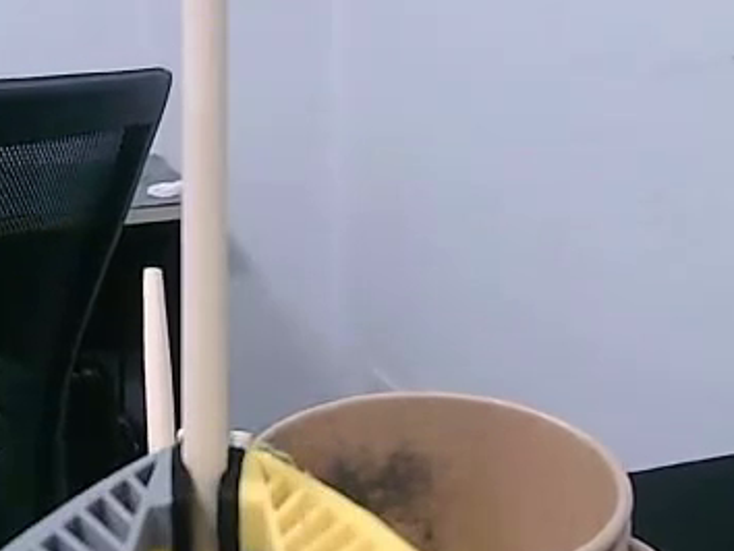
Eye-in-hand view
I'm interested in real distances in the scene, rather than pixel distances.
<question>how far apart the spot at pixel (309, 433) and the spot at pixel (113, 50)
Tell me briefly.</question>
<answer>About 1.41 metres apart.</answer>
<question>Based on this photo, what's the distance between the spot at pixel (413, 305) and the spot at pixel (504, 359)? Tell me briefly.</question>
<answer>roughly 0.20 metres</answer>
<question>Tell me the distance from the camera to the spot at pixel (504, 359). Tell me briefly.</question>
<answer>Around 1.15 metres.</answer>
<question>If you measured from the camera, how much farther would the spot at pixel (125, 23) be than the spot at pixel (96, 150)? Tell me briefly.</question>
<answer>I'd say 0.98 metres.</answer>
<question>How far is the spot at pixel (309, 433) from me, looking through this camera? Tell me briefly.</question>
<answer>The camera is 0.20 metres from the spot at pixel (309, 433).</answer>
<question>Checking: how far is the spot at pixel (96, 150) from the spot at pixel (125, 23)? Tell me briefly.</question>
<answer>Estimated: 1.06 metres.</answer>
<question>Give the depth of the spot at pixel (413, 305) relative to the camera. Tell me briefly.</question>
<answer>Somewhere near 1.31 metres.</answer>
